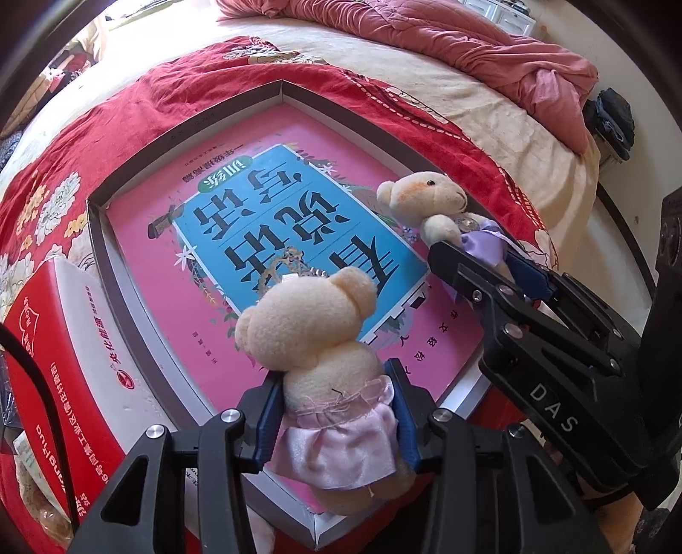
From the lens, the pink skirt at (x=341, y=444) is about 8 cm away.
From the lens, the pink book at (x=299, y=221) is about 17 cm away.
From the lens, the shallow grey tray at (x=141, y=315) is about 14 cm away.
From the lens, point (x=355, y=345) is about 10 cm away.
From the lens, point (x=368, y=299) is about 10 cm away.
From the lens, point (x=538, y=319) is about 8 cm away.
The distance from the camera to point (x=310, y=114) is 21 cm.
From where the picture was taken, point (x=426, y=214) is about 14 cm away.
